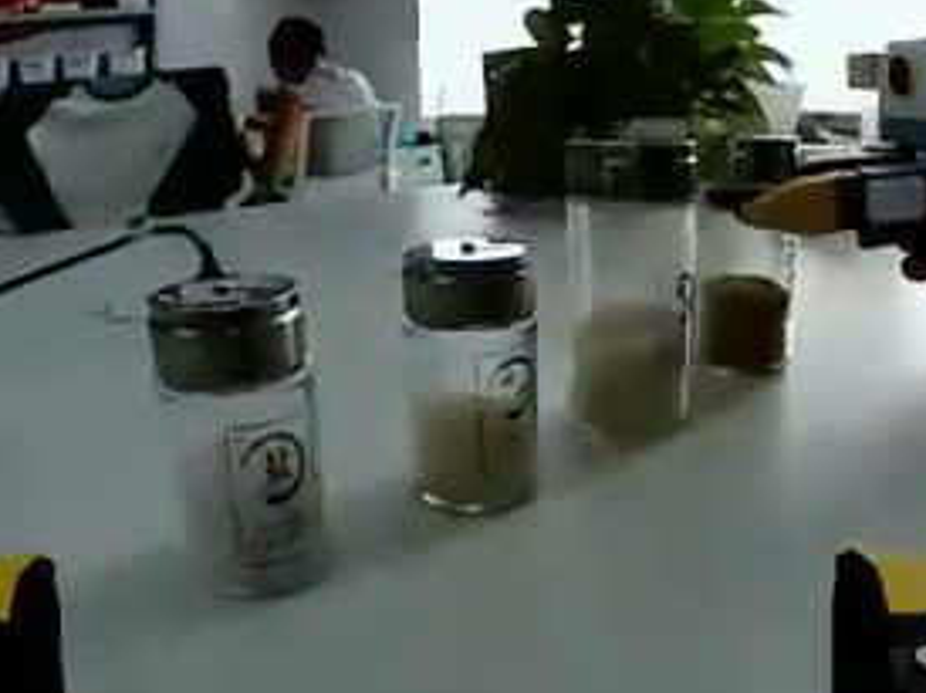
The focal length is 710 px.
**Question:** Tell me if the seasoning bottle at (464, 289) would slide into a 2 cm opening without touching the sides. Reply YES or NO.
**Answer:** NO.

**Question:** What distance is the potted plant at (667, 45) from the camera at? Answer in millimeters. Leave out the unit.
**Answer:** 883

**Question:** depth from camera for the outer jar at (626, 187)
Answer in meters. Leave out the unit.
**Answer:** 0.267

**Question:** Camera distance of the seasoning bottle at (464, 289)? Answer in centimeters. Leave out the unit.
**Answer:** 22.0

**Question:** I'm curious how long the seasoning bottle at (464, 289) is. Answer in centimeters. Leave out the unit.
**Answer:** 9.1

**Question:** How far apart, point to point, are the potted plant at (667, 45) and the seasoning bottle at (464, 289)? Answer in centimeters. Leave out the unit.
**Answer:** 77.4

